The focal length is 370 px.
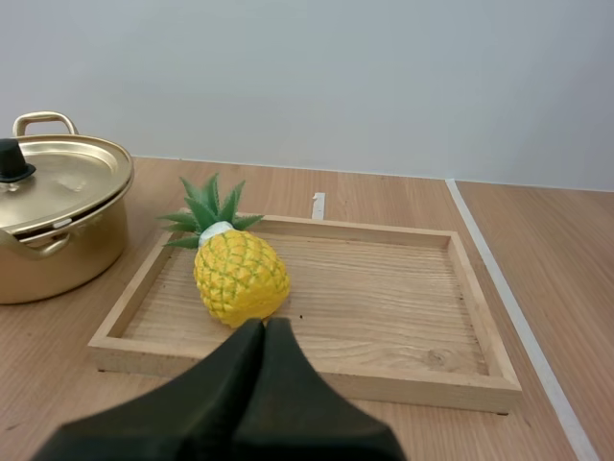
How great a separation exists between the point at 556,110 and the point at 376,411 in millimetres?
399

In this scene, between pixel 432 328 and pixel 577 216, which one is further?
pixel 577 216

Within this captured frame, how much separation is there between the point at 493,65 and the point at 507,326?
0.281 metres

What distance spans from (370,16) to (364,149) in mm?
145

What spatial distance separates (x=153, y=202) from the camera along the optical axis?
15.94 inches

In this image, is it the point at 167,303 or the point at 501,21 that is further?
the point at 501,21

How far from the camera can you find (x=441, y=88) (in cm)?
41.5

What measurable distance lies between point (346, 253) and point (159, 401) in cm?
27.9

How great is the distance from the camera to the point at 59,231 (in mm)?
246

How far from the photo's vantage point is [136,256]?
33.1 centimetres

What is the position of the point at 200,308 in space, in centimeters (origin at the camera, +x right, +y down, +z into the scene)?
(-8.2, 5.5, 27.4)

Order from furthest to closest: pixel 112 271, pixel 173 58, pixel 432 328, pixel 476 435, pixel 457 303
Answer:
pixel 173 58
pixel 112 271
pixel 457 303
pixel 432 328
pixel 476 435

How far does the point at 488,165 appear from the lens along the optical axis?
465mm

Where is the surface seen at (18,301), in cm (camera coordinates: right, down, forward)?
(-21.7, 5.0, 27.3)

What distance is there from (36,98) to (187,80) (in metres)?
0.198

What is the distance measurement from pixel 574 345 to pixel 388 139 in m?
0.287

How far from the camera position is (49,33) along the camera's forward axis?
0.410 m

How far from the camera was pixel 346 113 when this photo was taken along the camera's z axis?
439 mm

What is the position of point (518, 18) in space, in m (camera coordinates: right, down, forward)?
(0.209, -0.217, 0.371)

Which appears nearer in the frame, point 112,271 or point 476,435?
point 476,435

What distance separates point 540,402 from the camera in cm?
23.4

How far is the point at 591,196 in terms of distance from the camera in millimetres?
459

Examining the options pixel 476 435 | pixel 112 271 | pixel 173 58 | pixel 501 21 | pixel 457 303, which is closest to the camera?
pixel 476 435
